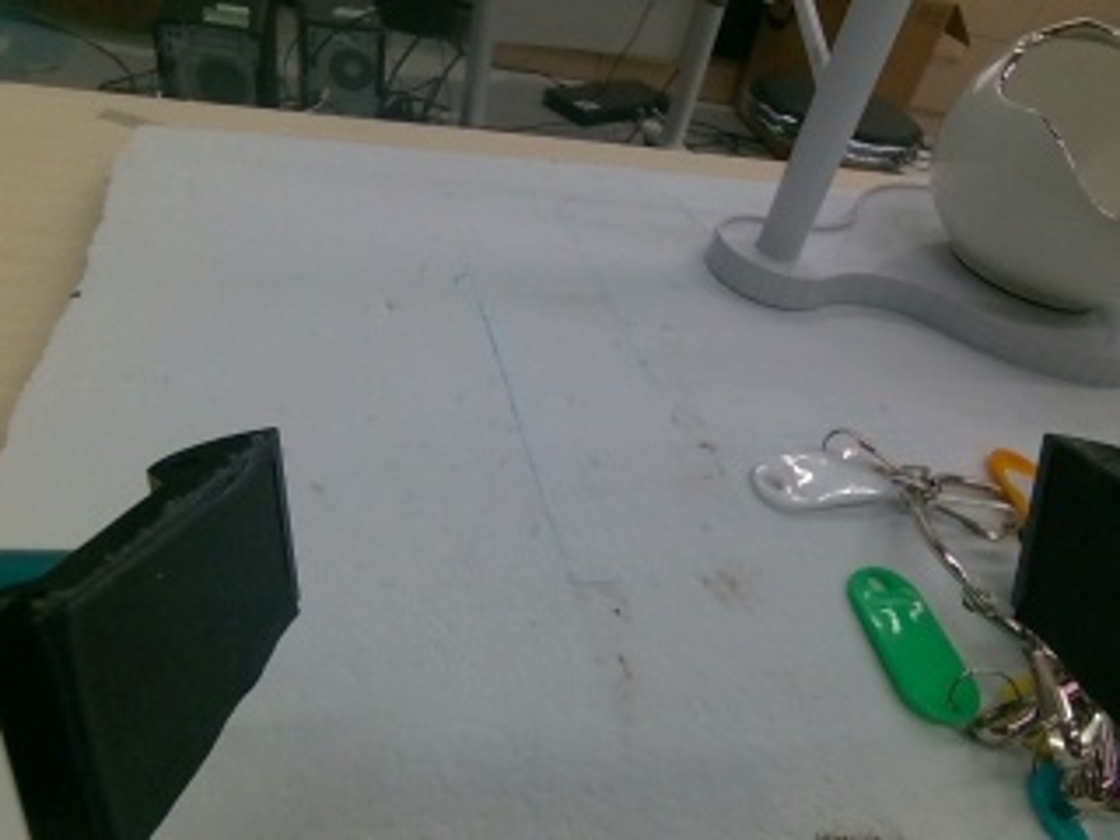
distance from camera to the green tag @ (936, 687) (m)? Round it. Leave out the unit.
0.19
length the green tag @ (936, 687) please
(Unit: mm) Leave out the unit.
48
